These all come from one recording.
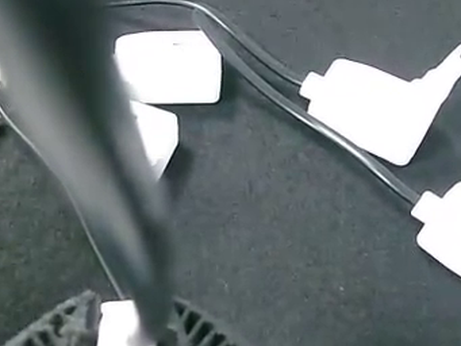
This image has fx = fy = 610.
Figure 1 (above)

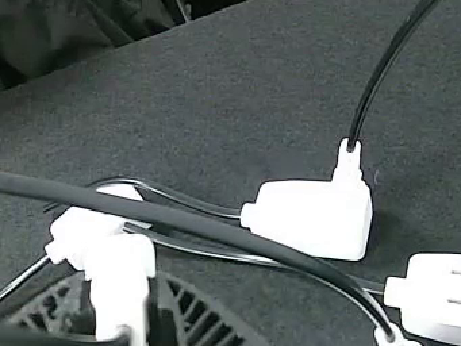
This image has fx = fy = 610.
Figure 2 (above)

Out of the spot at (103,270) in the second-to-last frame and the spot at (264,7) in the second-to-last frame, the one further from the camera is the spot at (264,7) in the second-to-last frame.
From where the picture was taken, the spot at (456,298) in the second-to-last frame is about 245 mm away.
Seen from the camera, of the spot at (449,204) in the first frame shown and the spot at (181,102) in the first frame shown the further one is the spot at (181,102) in the first frame shown.
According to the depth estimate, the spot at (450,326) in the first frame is 240 mm from the camera.
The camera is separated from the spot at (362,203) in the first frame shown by 263 mm.
